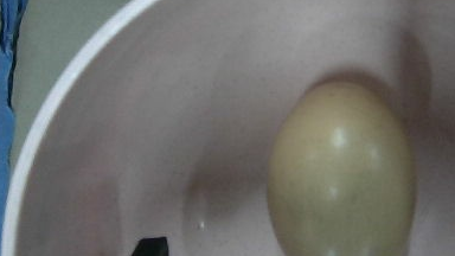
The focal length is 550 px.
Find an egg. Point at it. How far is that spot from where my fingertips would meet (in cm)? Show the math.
Where the fingertips would meet: at (332, 249), depth ≈ 16.0 cm
Egg: at (340, 164), depth ≈ 14.8 cm
Forward = object depth - fingertip depth = 14.8 - 16.0 = -1.2 cm
Right of the fingertips ≈ 0.1 cm
Down from the fingertips ≈ -2.8 cm
Straight-line distance = √(forward² + right² + down²) = √((-1.2)² + 0.1² + (-2.8)²) = 3.0 cm
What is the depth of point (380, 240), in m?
0.148
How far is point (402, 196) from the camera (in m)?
0.150
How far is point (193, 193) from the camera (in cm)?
17.3
